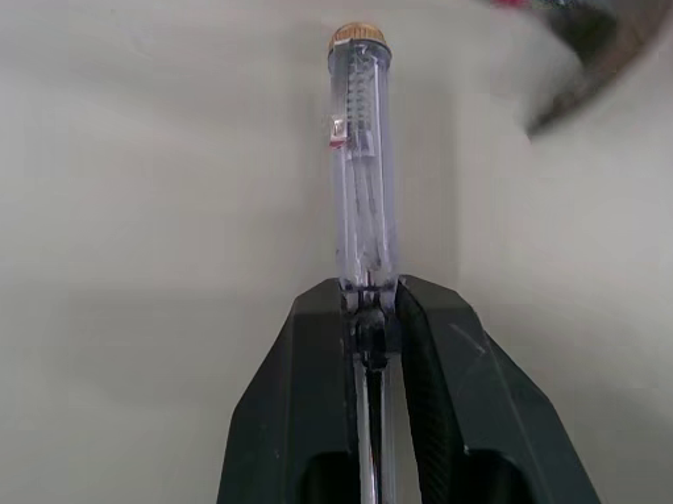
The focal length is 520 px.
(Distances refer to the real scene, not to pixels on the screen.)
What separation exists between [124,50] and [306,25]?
38 mm

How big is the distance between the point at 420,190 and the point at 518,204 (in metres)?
0.020

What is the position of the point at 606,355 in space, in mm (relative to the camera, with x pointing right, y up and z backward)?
(51, -20, -98)

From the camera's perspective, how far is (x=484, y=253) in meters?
0.102

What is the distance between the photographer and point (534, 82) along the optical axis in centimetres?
11.2

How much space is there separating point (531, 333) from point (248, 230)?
57 mm

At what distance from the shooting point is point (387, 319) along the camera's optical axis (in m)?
0.092

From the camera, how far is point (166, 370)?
9.1 cm

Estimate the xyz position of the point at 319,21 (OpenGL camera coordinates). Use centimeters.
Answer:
(-0.4, 5.0, -11.1)

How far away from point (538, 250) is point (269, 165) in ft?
0.184

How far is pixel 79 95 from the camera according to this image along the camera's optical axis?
0.101 meters

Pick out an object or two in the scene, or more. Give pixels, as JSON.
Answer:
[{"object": "clear plastic tester screwdriver", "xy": [361, 162]}]

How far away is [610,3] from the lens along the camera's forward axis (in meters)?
0.109

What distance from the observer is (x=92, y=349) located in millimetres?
91

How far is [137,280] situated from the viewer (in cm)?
9.4
